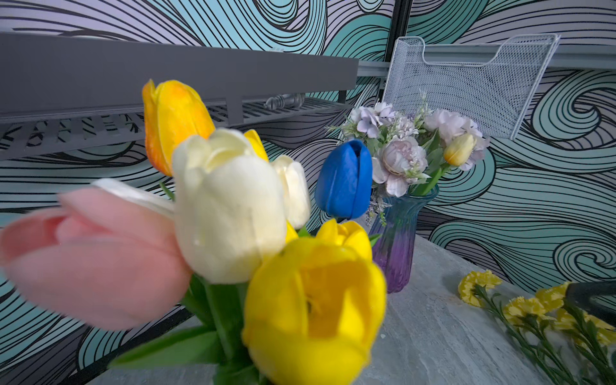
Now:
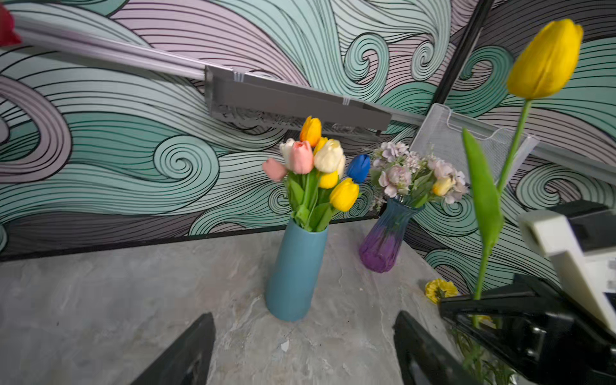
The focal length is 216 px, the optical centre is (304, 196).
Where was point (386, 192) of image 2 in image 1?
[389, 190]
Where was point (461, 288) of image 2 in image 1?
[488, 266]
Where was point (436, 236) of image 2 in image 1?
[438, 209]
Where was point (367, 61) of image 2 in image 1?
out of view
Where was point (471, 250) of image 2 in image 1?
[487, 213]
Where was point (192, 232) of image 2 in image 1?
[84, 362]
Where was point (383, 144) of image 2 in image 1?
[354, 113]
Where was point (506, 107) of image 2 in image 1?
[492, 16]
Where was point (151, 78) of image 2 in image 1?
out of view
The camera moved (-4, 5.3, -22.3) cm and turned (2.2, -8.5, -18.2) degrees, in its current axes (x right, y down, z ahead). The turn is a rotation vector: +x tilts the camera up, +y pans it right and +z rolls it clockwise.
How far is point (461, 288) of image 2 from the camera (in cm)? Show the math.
Match in image 1: (488, 266)
Lens distortion: small
Corrected for the turn = (488, 266) rotated by (-2.2, 8.5, 18.2) degrees = (516, 355)
Parallax in y = 355 - 288 = 67 px
Pixels from centre = 355 - 196 = 159 px
Depth = (focal length · move down - pixels from centre · move ahead) / parallax = (216 · 5.3 - 159 · (-22.3)) / 67 = (1144.8 - (-3545.7)) / 67 = 4690.5 / 67 = 70.0 cm
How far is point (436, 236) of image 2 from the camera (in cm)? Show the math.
Match in image 1: (438, 209)
Lens distortion: small
Corrected for the turn = (438, 209) rotated by (-2.2, 8.5, 18.2) degrees = (474, 271)
Parallax in x = 474 - 436 = 38 px
Pixels from centre = 474 - 304 = 170 px
Depth = (focal length · move right - pixels from centre · move ahead) / parallax = (216 · (-4) - 170 · (-22.3)) / 38 = (-864 - (-3791)) / 38 = 2927 / 38 = 77.0 cm
